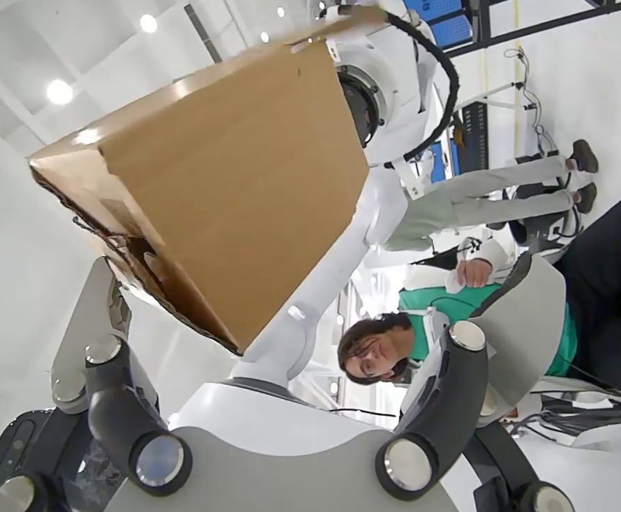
**Question:** Estimate how far the surface at (166, 117) lies from the surface at (111, 148) in the physical scene. Answer in millimeters. Answer in JSON.
**Answer:** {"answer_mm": 18}

**Question:** How far does the surface at (166, 117) lie from the point of view of this shot, in millimeters? Answer in JSON.
**Answer:** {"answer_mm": 94}

**Question:** Could you estimate how far the surface at (201, 267) is from the camera, in millimeters? Answer in JSON.
**Answer:** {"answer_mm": 108}

**Question:** how far is the surface at (201, 267) from the surface at (182, 110) in real life
Answer in millimeters. Answer in JSON.
**Answer:** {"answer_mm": 49}

**Question:** How much distance lies between the surface at (266, 490) and the surface at (386, 113), point to point, in millimeters? Answer in JSON.
**Answer:** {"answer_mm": 245}

**Question:** The surface at (111, 148) or the surface at (266, 490): which one is nearer the camera? Answer in JSON.
**Answer:** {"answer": "surface at (266, 490)"}

**Question:** Can you tell me which is farther away, the surface at (182, 110) or the surface at (575, 259)? Answer in JSON.
**Answer:** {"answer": "surface at (575, 259)"}

**Question:** What depth would a depth sensor at the camera report for the surface at (386, 113), in millimeters? Answer in JSON.
**Answer:** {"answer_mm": 247}

